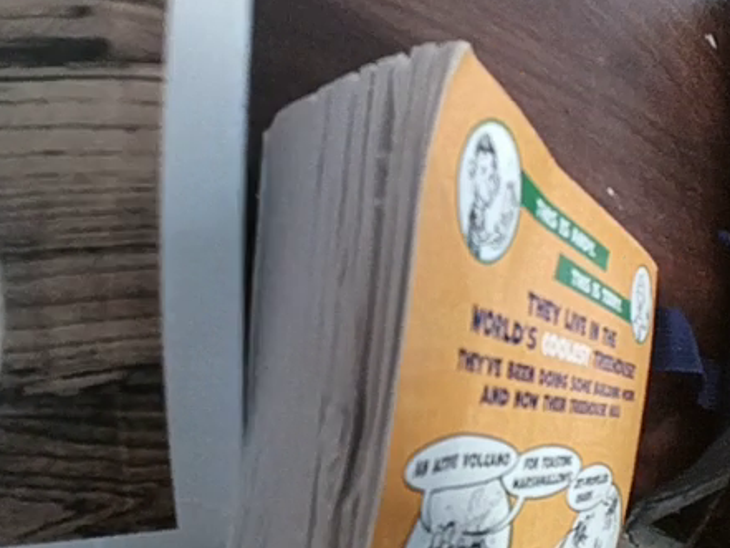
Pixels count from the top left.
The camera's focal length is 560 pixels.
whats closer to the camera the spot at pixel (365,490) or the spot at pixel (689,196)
The spot at pixel (365,490)
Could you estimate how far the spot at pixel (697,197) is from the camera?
Approx. 227 mm
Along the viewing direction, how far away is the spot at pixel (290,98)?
Approx. 126 mm
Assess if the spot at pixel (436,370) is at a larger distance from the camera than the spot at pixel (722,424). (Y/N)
N
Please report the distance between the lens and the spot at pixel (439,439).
Approx. 71 mm
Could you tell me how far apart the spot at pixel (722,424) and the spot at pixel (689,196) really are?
Approx. 114 mm
